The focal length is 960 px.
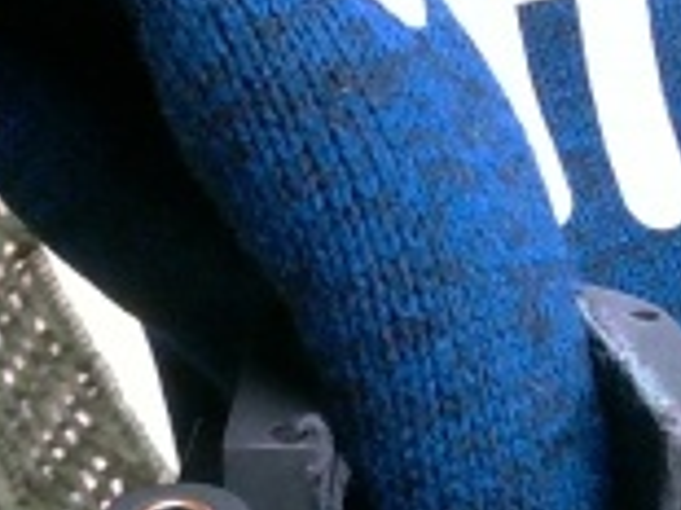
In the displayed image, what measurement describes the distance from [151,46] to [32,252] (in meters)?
0.210

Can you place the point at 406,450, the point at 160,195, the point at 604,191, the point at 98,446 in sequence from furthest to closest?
the point at 98,446
the point at 604,191
the point at 160,195
the point at 406,450

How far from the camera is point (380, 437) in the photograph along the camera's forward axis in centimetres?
7.9

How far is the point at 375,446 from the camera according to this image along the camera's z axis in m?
0.079

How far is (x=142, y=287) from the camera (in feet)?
0.332

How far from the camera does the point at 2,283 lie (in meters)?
0.291

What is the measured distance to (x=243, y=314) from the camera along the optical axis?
0.099m

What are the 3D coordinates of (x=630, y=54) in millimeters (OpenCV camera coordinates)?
(44, -30, 145)

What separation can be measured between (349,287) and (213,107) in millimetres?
19

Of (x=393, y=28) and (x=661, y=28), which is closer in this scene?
(x=393, y=28)

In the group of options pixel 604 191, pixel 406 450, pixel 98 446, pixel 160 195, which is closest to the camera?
pixel 406 450

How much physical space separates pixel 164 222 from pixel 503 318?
3.7cm

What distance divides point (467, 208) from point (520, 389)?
1.6cm

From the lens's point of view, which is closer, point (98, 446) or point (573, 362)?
point (573, 362)

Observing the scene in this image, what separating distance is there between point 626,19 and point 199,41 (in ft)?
0.294

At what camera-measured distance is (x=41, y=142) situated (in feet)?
0.322

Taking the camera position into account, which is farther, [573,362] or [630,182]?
[630,182]

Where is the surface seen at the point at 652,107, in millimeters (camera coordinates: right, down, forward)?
(47, -22, 145)

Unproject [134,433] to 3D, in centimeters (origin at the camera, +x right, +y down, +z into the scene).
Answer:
(-5.5, 4.8, 25.5)

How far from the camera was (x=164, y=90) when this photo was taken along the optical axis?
3.22 inches

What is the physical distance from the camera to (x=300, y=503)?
75 millimetres

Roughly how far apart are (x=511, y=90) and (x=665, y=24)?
0.128ft

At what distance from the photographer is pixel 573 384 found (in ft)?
0.278
